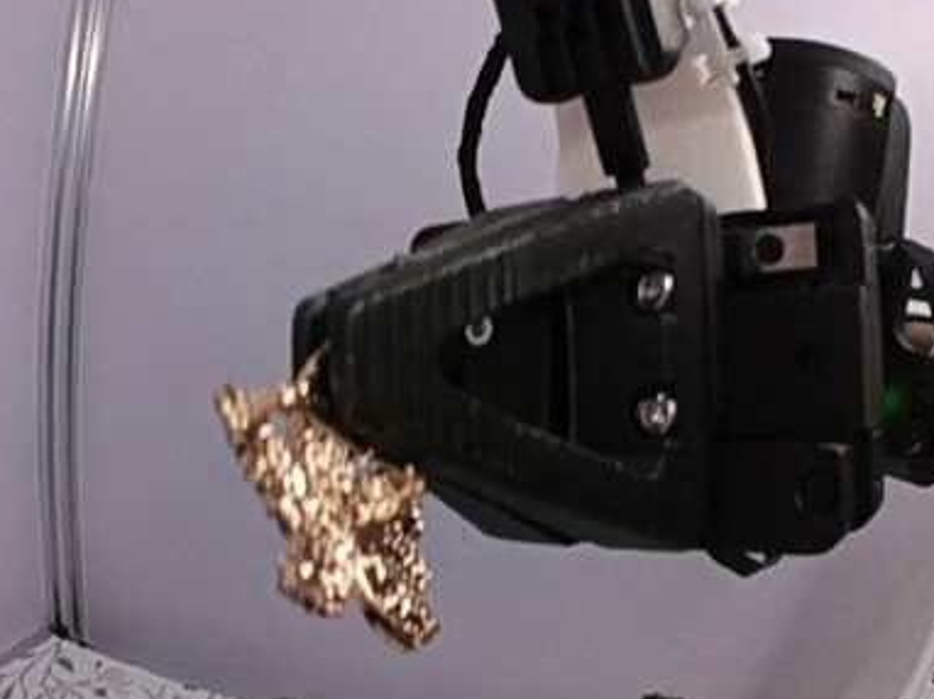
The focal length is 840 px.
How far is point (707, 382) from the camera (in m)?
0.145
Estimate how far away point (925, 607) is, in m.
0.617
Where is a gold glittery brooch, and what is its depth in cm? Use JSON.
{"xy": [343, 507], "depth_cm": 9.1}
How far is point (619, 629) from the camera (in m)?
0.675
